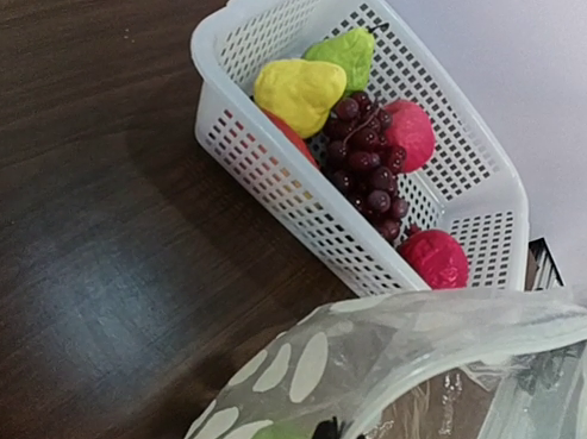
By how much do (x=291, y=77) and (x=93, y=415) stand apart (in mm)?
283

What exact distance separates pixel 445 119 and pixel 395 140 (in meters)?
0.096

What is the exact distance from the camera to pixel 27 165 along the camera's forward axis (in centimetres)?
23.0

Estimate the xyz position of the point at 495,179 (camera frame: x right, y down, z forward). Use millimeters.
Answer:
(241, -50, 435)

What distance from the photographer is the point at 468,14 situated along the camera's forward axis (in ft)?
1.877

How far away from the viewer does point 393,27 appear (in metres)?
0.380

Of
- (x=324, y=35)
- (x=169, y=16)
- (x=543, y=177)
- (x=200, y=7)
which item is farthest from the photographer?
(x=543, y=177)

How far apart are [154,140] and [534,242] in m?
0.709

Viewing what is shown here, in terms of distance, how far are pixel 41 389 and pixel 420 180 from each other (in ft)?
1.430

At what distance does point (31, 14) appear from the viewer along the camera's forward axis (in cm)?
25.7

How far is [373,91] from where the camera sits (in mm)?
425

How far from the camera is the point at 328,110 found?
1.055ft

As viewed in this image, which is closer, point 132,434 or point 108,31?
point 132,434

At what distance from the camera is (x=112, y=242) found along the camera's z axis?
25.1 cm

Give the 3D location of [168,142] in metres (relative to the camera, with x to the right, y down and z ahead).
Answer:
(-0.098, -0.060, 0.300)

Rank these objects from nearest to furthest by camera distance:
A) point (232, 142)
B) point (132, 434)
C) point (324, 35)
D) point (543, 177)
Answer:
point (132, 434)
point (232, 142)
point (324, 35)
point (543, 177)

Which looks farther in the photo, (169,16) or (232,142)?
(169,16)

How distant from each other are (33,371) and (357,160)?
11.15 inches

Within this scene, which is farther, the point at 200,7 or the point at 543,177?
the point at 543,177

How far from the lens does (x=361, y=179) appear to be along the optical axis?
34.0 centimetres

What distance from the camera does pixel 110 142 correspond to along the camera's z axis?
0.271 meters

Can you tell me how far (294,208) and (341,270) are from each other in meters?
0.075

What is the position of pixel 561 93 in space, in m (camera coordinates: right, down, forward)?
(0.438, -0.215, 0.537)
